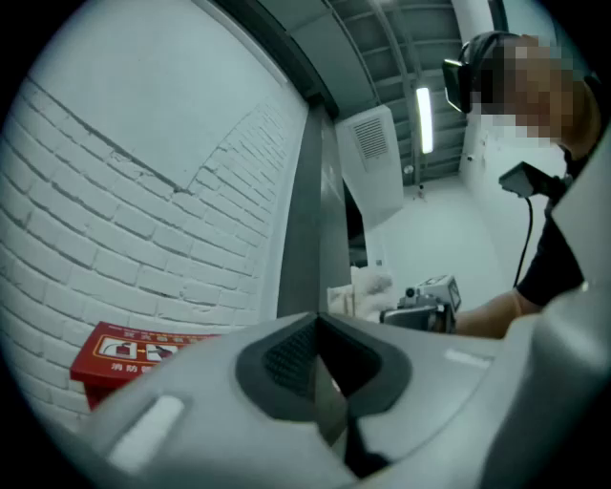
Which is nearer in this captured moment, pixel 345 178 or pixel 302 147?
pixel 302 147

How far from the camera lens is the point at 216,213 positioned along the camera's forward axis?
448 mm

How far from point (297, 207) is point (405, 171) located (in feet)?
11.189

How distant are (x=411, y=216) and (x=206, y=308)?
382.7 centimetres

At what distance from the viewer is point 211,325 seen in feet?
1.186

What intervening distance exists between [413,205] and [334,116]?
273.9 centimetres

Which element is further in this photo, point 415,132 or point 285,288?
point 415,132

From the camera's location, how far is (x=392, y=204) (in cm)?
293.4

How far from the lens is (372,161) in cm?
200.6

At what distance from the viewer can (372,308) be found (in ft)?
0.502

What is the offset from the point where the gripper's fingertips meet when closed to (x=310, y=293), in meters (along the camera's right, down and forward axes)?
(-0.005, 0.135, 0.396)

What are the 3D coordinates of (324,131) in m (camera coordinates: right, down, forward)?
(0.121, -0.941, 1.038)

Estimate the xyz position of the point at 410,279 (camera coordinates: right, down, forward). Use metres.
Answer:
(2.020, 0.745, 2.481)

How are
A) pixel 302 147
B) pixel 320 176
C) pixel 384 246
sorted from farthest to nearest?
1. pixel 384 246
2. pixel 302 147
3. pixel 320 176

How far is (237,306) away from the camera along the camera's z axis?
0.456 metres

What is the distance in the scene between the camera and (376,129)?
59.43 inches

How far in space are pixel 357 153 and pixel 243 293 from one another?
2282 mm

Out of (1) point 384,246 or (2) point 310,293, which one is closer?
(2) point 310,293

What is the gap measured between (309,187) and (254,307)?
63.6 cm

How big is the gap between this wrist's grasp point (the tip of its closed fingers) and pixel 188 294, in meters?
0.433

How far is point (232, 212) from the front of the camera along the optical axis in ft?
1.658

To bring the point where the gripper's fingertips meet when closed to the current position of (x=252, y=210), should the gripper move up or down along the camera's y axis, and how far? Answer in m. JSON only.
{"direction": "up", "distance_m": 0.190}

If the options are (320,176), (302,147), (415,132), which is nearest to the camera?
(320,176)

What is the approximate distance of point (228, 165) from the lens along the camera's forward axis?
50.5cm

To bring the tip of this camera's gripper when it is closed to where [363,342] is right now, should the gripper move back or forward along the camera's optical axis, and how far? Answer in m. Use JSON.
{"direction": "back", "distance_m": 0.048}

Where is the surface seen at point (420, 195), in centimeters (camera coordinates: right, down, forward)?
(279.2, -118.4, 301.0)

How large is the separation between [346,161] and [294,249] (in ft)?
6.656
